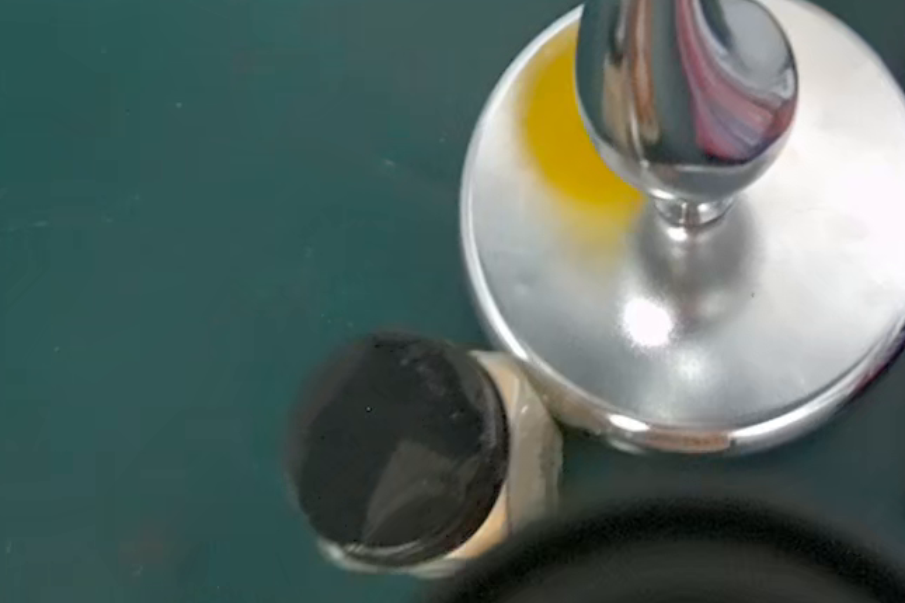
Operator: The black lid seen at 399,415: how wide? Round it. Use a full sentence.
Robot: In reality, the black lid seen at 399,415 is 4 cm wide.
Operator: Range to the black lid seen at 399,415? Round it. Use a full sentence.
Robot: By my estimate, the black lid seen at 399,415 is 19 cm from the camera.
